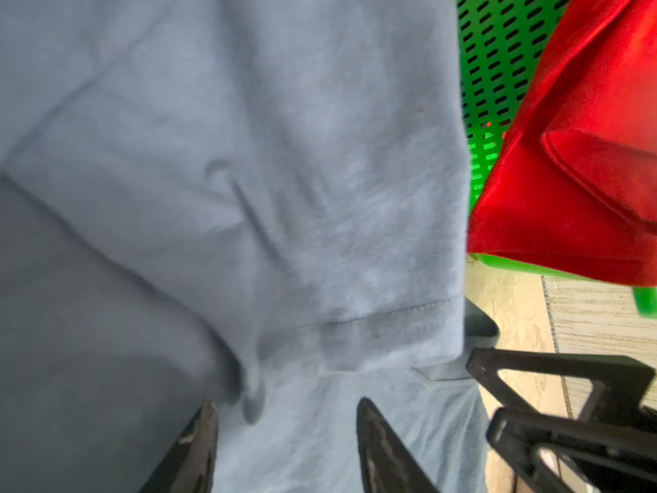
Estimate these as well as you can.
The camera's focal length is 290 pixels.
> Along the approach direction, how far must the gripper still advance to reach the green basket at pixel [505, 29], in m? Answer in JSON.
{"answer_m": 0.158}
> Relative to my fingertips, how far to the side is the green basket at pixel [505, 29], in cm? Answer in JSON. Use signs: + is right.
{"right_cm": 14.3}
